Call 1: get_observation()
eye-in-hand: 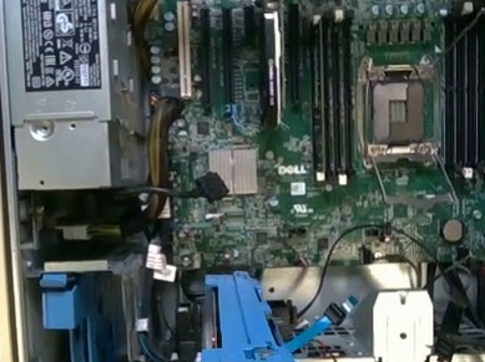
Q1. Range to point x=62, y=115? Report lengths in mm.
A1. 316 millimeters

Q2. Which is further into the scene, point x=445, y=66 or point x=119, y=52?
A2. point x=445, y=66

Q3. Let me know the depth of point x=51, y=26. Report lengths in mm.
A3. 316 millimeters

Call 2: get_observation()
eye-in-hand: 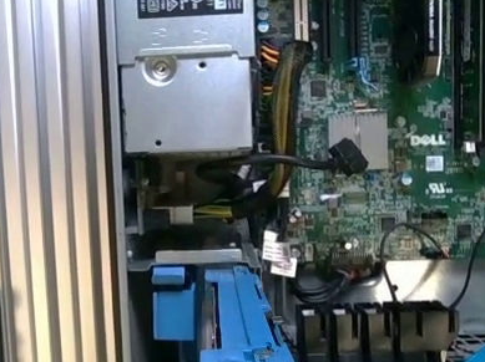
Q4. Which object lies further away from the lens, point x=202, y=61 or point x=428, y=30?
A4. point x=428, y=30

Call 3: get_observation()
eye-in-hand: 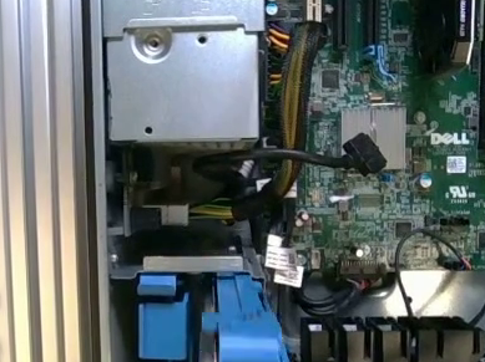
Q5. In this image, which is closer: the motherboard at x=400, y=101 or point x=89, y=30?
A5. point x=89, y=30

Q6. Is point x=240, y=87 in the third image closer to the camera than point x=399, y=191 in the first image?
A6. yes

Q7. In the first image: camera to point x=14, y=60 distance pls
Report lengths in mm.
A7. 315 millimeters

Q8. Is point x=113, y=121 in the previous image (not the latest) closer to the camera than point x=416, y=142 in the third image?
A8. yes

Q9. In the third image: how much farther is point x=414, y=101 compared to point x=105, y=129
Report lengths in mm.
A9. 154 millimeters

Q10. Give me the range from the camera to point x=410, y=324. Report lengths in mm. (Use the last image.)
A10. 297 millimeters

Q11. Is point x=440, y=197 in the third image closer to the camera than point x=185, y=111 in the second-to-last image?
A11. no

